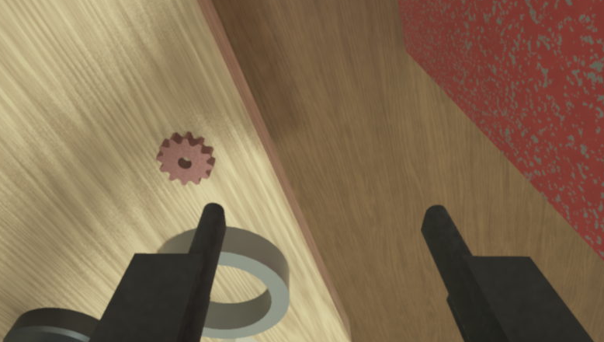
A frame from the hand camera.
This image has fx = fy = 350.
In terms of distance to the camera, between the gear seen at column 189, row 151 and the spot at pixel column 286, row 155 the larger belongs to the spot at pixel column 286, row 155.
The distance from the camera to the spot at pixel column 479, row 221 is 127.9 centimetres.
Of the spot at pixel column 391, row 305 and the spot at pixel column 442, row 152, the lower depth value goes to the spot at pixel column 442, row 152.
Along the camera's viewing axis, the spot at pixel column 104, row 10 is 16.7 centimetres out.
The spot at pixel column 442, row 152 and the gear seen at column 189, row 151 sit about 104.2 centimetres from each other.
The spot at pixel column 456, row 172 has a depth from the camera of 115.6 centimetres.
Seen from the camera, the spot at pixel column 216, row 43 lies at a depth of 17.9 centimetres.
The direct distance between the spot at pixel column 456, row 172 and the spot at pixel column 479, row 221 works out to 25.3 centimetres.
